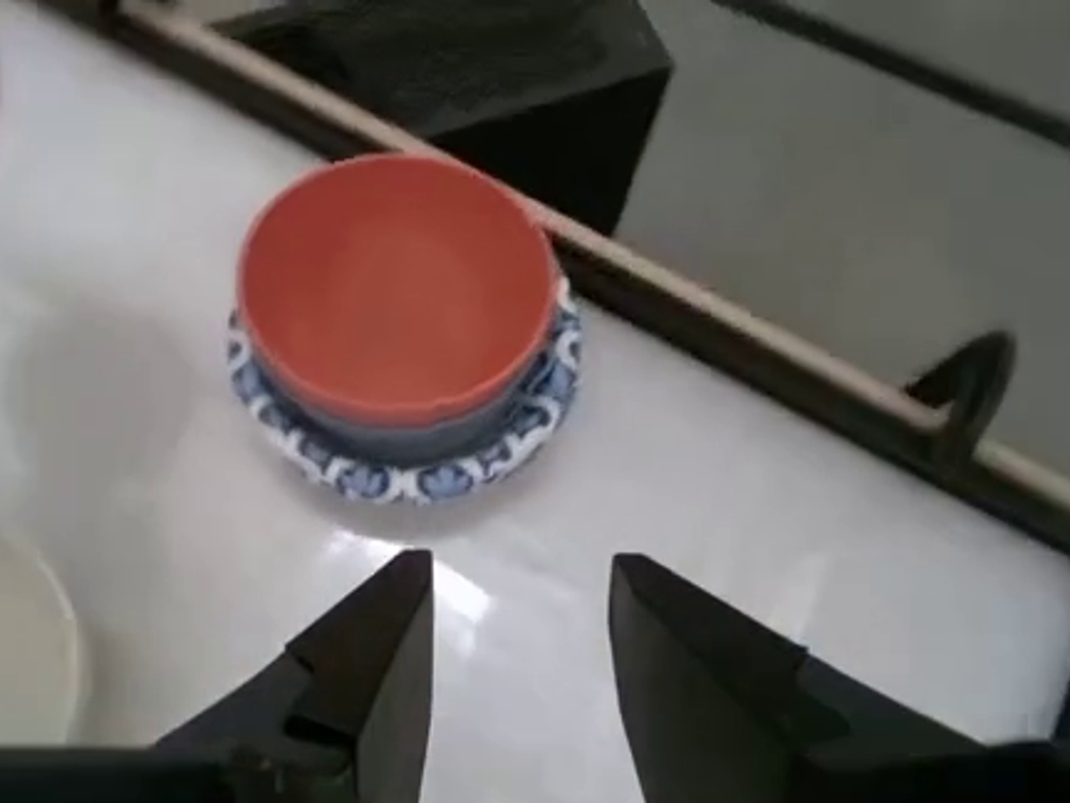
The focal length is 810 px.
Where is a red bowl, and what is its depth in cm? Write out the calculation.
Location: (397, 261)
Edge pixels: (241, 289), (553, 289)
Size in the image = 553 − 241 = 312 px
Real size ≈ 15.5 cm
Depth = focal length × real size ÷ size in the image = 810 × 15.5 ÷ 312 = 40.2 cm
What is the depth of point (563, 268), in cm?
49.3
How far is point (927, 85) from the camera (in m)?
1.617
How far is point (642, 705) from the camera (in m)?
0.090
